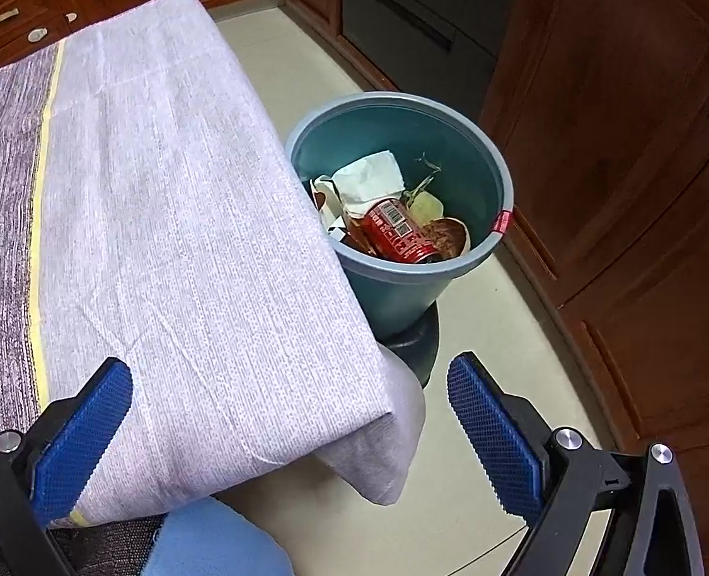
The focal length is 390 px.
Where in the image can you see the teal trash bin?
x=484, y=147
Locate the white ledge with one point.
Not found
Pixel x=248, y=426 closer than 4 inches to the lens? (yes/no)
No
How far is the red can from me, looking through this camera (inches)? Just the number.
16.7
